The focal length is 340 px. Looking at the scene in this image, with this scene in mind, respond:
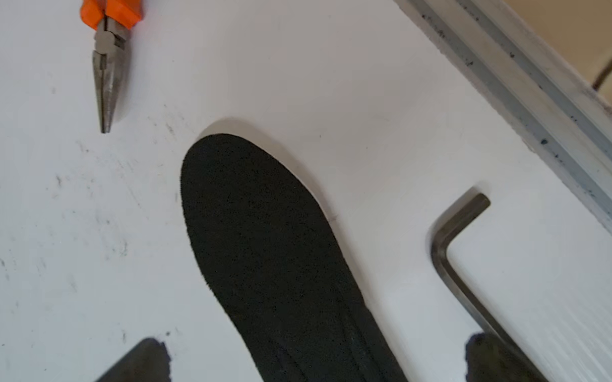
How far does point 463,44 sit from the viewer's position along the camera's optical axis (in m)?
0.206

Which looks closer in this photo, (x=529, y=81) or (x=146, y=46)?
(x=529, y=81)

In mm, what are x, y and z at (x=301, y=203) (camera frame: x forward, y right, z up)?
(199, -2, -6)

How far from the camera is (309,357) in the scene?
7.38 inches

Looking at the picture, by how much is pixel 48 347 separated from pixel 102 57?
181 mm

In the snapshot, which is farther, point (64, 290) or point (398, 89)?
point (64, 290)

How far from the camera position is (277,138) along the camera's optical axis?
0.212m

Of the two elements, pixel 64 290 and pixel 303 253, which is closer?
pixel 303 253

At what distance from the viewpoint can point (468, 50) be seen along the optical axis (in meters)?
0.205

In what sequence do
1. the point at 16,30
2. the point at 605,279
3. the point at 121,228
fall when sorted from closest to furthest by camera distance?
the point at 605,279 < the point at 121,228 < the point at 16,30

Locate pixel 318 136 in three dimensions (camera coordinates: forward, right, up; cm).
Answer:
(20.7, 0.8, 3.2)

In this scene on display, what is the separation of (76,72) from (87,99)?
2.4 cm

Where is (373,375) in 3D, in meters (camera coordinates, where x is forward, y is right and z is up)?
(0.180, 0.035, -0.087)

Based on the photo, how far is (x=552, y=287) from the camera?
6.86 inches

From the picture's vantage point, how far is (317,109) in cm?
20.9

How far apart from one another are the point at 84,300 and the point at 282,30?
0.209 metres

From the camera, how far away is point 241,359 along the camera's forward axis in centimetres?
20.0

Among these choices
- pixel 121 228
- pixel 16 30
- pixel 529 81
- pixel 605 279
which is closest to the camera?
pixel 605 279

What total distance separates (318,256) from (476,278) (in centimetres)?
8.4

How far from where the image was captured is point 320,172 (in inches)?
8.03

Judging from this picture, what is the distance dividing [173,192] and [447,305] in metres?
0.174

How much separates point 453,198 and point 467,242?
0.023 meters

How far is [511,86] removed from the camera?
200 millimetres
